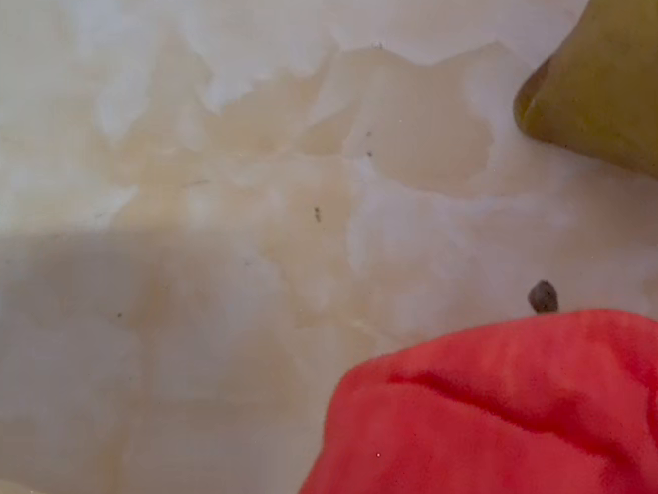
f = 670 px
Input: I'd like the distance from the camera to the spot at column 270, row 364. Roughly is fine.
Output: about 6 inches
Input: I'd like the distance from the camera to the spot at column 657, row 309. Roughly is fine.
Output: about 5 inches
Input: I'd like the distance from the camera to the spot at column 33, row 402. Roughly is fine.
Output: about 6 inches
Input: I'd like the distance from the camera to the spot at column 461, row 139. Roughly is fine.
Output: about 5 inches
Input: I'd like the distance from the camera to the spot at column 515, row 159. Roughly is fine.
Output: about 5 inches
